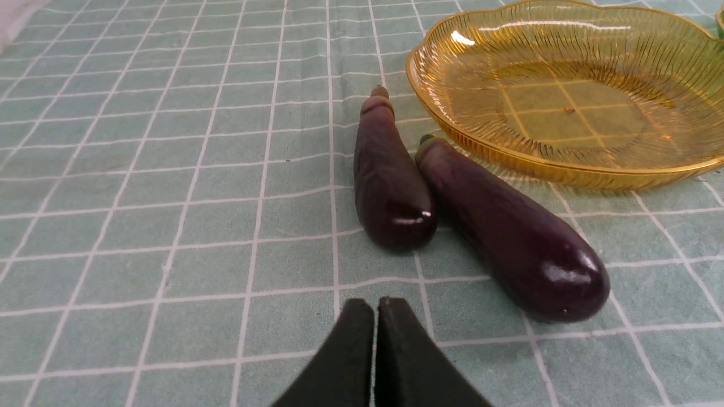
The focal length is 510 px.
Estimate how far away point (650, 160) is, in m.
0.336
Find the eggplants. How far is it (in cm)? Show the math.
Position in the image: (392, 181)
Edges: (354, 186), (413, 160)
Apparent span = √((413 − 354)² + (186 − 160)²) = 64 px
True span ≈ 3.6 cm
Depth = focal length × true span ÷ apparent span = 510 × 3.6 ÷ 64 = 28.7 cm
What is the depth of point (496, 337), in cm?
24.4
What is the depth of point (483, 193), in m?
0.265
